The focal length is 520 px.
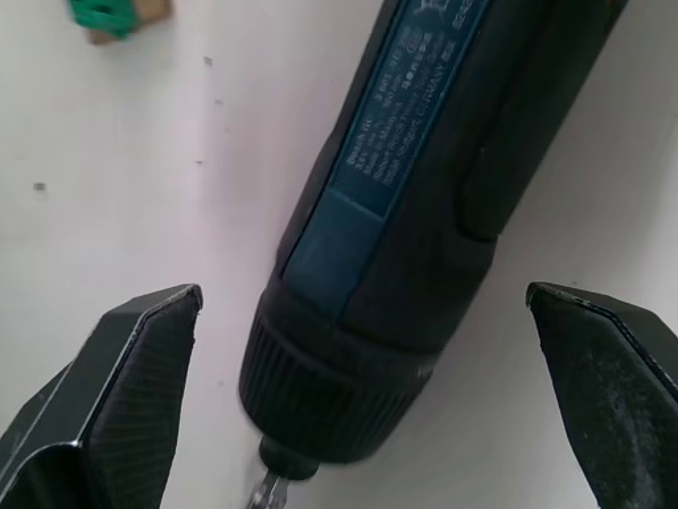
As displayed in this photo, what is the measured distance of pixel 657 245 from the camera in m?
0.097

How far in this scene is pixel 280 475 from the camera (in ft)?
0.360

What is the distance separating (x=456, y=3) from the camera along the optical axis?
7.6 cm

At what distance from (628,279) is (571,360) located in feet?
0.080

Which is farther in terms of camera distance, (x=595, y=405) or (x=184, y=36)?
(x=184, y=36)

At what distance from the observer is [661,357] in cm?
6.8

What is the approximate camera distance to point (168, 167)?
134 millimetres

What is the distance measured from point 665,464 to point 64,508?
0.237ft

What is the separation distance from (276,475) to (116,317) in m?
0.053

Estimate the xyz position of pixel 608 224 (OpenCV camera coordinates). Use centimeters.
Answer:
(5.1, -0.6, 9.9)

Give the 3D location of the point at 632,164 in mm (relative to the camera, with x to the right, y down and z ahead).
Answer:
(54, -17, 96)

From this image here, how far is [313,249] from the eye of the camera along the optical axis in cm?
9.4

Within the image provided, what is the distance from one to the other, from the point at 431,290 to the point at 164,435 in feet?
0.167

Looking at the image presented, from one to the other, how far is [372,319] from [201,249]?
61mm

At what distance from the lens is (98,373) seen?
65 mm

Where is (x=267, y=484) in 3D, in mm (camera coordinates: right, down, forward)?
(-16, 52, 116)

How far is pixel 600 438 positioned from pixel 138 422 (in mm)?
67

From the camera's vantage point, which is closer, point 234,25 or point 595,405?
point 595,405

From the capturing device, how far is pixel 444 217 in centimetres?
8.4

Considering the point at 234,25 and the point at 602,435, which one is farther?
the point at 234,25

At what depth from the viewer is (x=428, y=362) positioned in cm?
9.6
